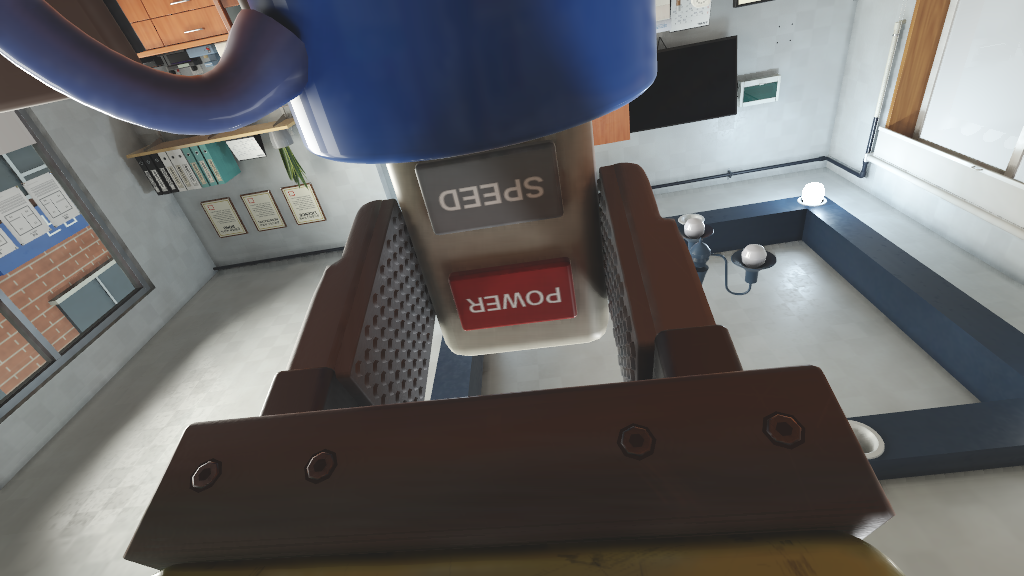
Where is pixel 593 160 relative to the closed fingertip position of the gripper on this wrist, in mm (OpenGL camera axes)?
(20, 16, 19)

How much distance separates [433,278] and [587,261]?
4.1 cm

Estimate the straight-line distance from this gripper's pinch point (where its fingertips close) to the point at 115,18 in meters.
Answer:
0.826

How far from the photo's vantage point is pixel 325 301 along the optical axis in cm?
9.8

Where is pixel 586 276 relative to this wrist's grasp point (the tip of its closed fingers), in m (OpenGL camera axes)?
(0.020, -0.011, 0.006)

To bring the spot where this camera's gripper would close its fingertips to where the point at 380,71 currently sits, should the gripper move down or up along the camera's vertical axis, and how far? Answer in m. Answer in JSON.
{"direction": "up", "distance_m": 0.019}

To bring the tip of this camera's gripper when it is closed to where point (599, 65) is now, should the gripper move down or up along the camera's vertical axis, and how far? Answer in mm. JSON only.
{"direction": "up", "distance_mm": 23}

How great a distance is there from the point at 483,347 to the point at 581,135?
0.215 feet

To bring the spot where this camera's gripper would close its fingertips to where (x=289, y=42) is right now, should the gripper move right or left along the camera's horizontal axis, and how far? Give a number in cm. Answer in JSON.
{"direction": "left", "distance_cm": 3.3}

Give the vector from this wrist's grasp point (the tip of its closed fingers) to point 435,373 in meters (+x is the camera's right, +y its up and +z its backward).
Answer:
(-0.398, -0.460, -2.354)

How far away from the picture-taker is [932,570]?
1.490 metres

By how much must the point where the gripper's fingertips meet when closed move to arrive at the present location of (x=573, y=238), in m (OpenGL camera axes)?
(0.016, -0.001, 0.013)

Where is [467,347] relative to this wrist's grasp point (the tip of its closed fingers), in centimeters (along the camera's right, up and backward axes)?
(-1.2, -3.1, -0.8)

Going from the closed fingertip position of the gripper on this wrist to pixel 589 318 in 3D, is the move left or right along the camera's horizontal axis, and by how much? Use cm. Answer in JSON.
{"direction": "right", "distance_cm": 2.2}

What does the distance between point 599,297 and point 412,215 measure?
2.12 inches

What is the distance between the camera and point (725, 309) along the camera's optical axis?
2883mm

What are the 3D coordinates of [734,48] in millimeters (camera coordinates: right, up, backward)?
(1579, 1699, -3381)

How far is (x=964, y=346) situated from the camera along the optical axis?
212.2cm

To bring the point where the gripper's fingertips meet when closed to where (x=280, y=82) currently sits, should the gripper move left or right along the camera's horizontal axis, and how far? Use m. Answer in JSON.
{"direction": "left", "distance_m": 0.036}

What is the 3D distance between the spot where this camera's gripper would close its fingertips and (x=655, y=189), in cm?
421.5
